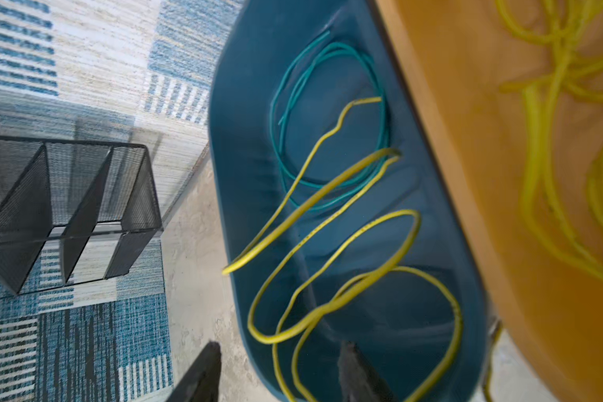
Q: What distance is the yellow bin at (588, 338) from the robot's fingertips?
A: about 88 mm
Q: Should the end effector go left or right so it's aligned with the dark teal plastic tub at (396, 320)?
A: right
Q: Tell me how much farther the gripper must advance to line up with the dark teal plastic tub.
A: about 57 mm
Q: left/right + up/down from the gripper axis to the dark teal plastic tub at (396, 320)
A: right: 74 mm / down: 47 mm
